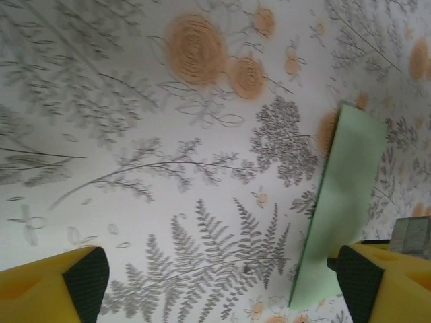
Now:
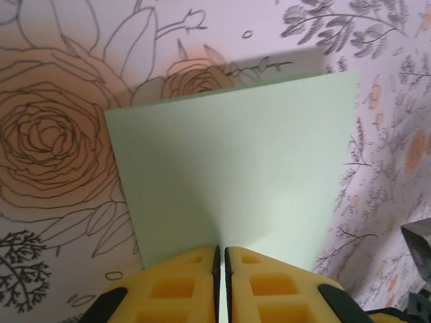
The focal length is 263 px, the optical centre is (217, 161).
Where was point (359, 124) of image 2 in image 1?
[393, 179]
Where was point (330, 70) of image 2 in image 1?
[387, 149]
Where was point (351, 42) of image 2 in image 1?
[396, 141]
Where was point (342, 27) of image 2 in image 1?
[394, 135]
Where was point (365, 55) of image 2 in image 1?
[400, 149]
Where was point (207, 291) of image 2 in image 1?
on the gripper
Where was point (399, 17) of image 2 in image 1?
[414, 139]
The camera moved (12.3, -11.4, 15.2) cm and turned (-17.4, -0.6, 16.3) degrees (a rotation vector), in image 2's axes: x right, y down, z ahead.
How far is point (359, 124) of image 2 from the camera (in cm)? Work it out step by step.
Same point in image 1: (393, 179)
Lens distortion: small
Without the rotation = (393, 179) rotated by (17.4, 0.6, -16.3) degrees = (393, 44)
Disparity in y = 44 - 124 = -80 px
Pixels from centre = 44 - 161 = -117 px
Depth = (focal length * move down - pixels from centre * move ahead) / disparity = (263 * (-11.4) - (-117) * 15.2) / (-80) = (-2998.2 - (-1778.4)) / (-80) = -1219.8 / (-80) = 15.2 cm
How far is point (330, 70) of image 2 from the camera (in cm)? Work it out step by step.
Same point in image 1: (387, 149)
Lens distortion: small
Without the rotation = (387, 149) rotated by (17.4, 0.6, -16.3) degrees = (384, 11)
Disparity in y = 11 - 70 = -59 px
Pixels from centre = 11 - 161 = -150 px
Depth = (focal length * move down - pixels from centre * move ahead) / disparity = (263 * (-11.4) - (-150) * 15.2) / (-59) = (-2998.2 - (-2280)) / (-59) = -718.2 / (-59) = 12.2 cm
